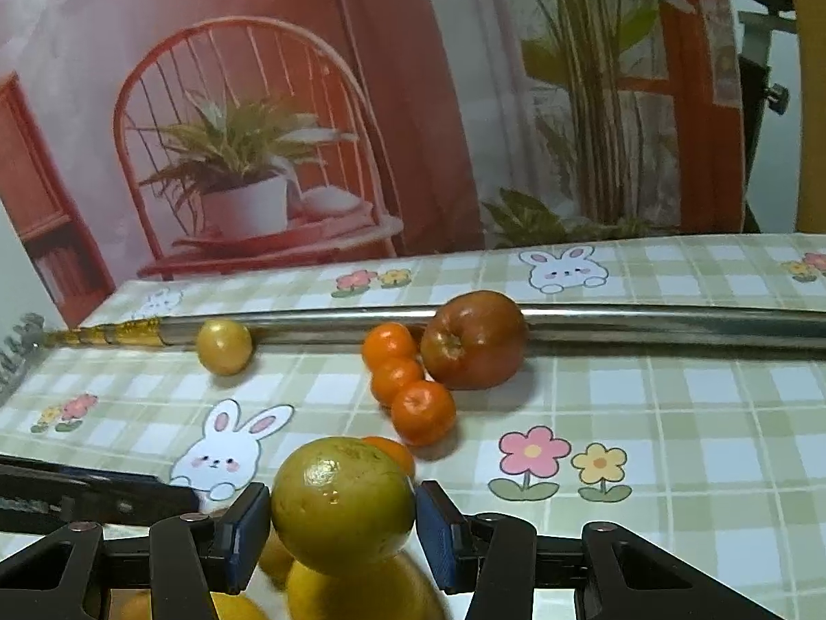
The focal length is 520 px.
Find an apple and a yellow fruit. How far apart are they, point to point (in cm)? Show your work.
Apple: pixel (475, 338), depth ≈ 29.5 cm
Yellow fruit: pixel (341, 500), depth ≈ 13.7 cm
Offset in the image plane ≈ 9.5 cm
Depth offset = 29.5 - 13.7 = 15.8 cm
Straight-line distance = sqrt(offset in the image plane^2 + depth offset^2) = sqrt(9.5^2 + 15.8^2) = 18.4 cm
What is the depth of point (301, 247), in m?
0.76
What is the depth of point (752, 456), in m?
0.22
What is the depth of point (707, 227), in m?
0.56
